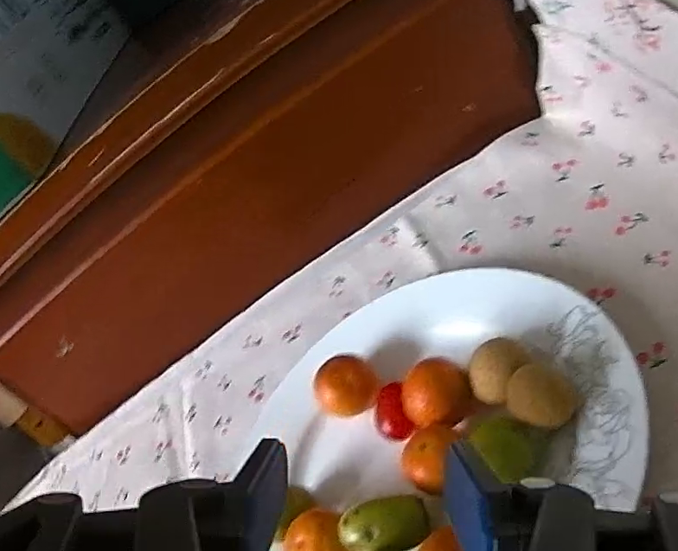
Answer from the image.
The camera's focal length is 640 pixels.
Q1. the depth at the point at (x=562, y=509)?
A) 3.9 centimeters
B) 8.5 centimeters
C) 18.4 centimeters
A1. B)

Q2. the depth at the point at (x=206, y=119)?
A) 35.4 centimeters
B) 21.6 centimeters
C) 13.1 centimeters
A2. A)

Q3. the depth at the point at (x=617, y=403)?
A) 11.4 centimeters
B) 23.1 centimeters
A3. B)

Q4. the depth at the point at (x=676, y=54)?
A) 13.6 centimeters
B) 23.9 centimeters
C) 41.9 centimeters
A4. B)

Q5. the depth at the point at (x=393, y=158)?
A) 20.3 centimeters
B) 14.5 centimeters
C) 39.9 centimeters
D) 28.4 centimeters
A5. C)

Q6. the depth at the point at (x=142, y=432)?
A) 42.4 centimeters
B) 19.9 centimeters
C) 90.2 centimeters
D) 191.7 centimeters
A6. A)

